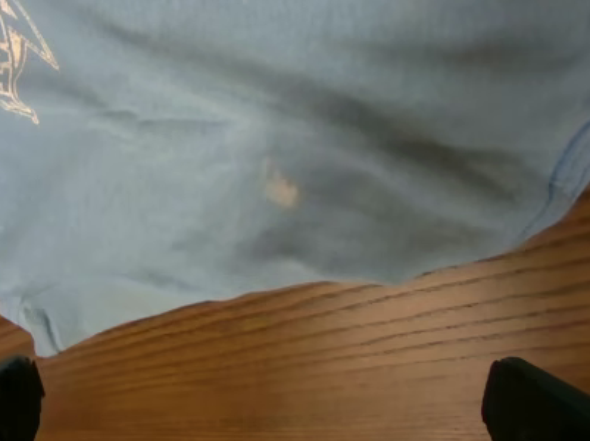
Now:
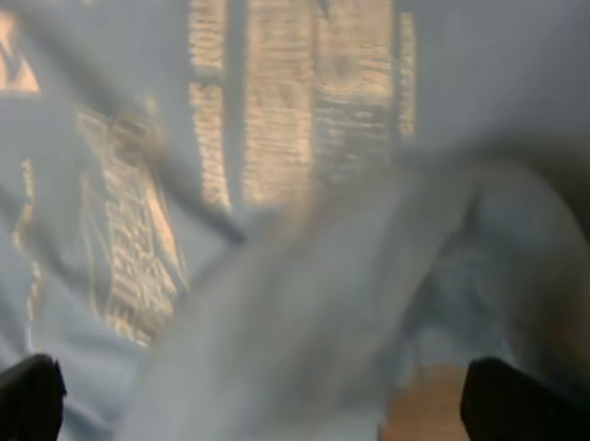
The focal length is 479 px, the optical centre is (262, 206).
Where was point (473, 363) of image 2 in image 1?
on the gripper
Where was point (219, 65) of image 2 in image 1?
out of view
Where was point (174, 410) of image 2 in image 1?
[69, 151]
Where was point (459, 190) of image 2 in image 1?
out of view
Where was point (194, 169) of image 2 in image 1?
out of view
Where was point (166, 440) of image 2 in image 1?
[72, 183]
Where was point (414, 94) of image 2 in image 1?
out of view
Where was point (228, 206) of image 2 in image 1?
out of view
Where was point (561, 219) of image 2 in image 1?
out of view
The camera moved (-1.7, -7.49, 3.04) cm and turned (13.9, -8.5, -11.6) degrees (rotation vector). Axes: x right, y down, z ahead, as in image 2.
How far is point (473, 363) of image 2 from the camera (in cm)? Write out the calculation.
Same point in image 1: it moves with the camera, so can't triangulate
Depth by eye ≈ 9.3 cm
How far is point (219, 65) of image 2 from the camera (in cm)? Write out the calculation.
Same point in image 1: out of view, so can't triangulate
Depth by eye ≈ 17.3 cm
